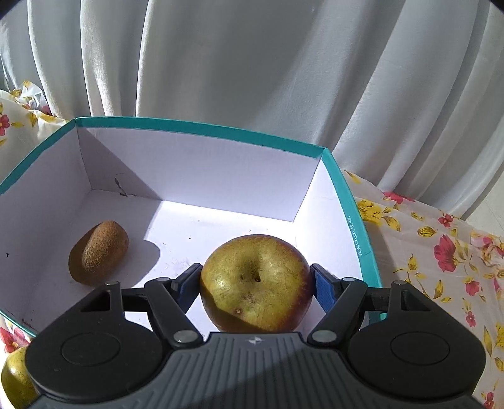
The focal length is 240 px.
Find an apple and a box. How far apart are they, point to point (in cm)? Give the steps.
Apple: pixel (256, 283), depth ≈ 11.0 cm
Box: pixel (186, 188), depth ≈ 26.1 cm
Offset in the image plane ≈ 10.0 cm
Depth offset = 26.1 − 11.0 = 15.1 cm
Straight-line distance = √(offset in the image plane² + depth offset²) = √(10.0² + 15.1²) = 18.1 cm
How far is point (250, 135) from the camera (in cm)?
21.5
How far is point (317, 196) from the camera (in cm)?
22.9
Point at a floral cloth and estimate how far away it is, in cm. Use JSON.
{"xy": [424, 246], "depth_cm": 30.5}
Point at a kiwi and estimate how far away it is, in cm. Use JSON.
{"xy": [93, 259], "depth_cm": 16.6}
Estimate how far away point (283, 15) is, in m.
0.234
